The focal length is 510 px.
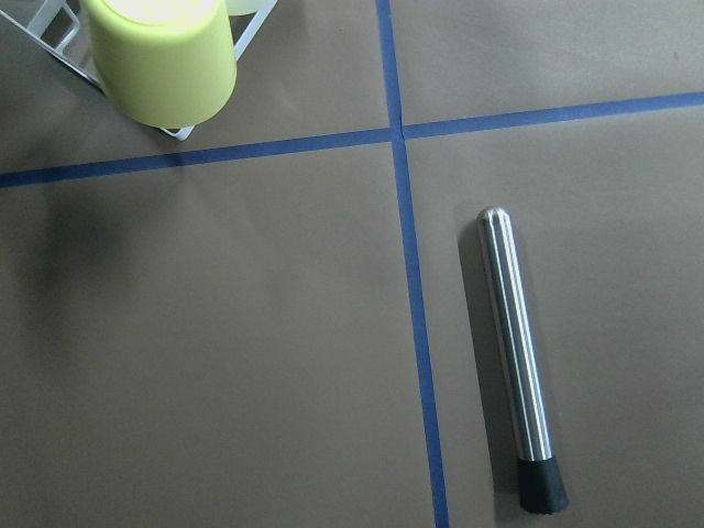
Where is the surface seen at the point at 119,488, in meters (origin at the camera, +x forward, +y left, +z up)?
(0.361, 0.165, -0.157)

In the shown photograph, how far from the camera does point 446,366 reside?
363 mm

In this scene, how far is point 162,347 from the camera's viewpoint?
362 millimetres

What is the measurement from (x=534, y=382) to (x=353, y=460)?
0.447ft

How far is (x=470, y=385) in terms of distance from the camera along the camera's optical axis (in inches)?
14.29

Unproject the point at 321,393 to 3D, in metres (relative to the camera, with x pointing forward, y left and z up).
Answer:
(0.362, 0.022, -0.089)

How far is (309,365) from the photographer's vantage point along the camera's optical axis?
1.190 ft

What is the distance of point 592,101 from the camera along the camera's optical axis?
365 mm

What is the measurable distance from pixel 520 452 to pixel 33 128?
40.9 centimetres

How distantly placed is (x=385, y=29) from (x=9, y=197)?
0.294 m

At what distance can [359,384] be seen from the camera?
0.363 m

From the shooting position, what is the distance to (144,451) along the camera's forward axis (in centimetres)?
36.1

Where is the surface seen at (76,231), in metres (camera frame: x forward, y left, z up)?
(0.363, 0.196, 0.025)

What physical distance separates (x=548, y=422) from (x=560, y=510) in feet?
0.186

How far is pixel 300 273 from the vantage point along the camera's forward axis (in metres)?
0.363

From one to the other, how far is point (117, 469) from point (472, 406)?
0.255 metres

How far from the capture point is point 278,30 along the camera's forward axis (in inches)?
14.35

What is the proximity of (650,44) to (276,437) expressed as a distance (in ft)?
1.270
